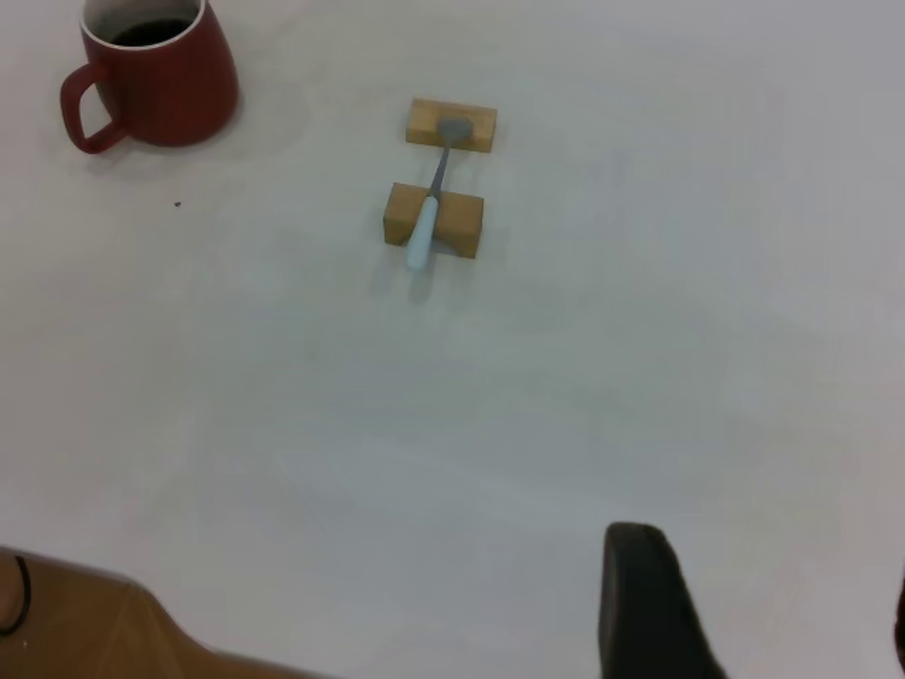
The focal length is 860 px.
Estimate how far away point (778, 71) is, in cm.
65.3
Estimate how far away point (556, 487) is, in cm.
48.7
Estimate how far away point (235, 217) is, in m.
0.571
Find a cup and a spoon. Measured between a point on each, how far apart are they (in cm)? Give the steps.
Cup: at (149, 79), depth: about 54.7 cm
Spoon: at (427, 228), depth: about 53.3 cm
Offset across the image: about 20.0 cm
Depth offset = 54.7 - 53.3 = 1.4 cm
Total distance = sqrt(offset across the image^2 + depth offset^2) = sqrt(20.0^2 + 1.4^2) = 20.0 cm
